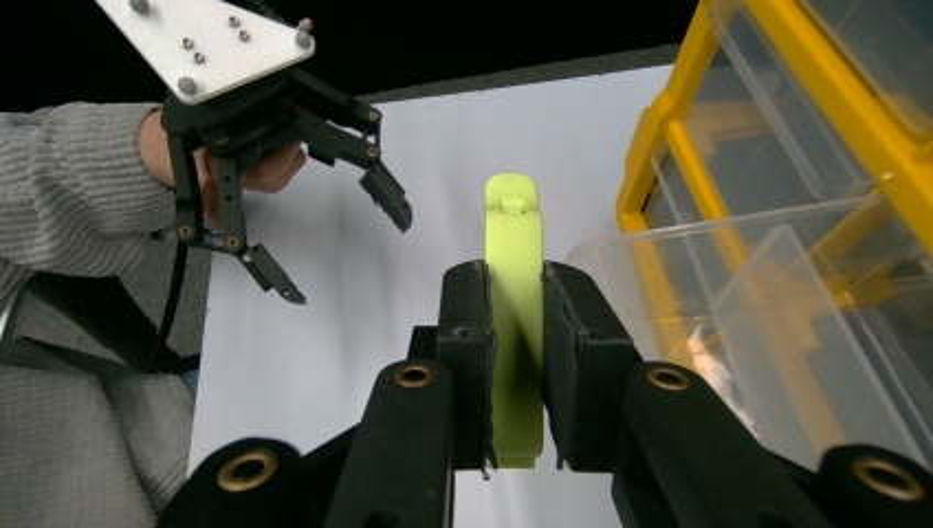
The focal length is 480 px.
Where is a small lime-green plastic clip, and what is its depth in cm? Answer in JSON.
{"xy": [509, 394], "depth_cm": 9.2}
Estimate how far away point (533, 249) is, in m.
0.105
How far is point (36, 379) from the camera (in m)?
0.371
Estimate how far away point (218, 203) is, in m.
0.262
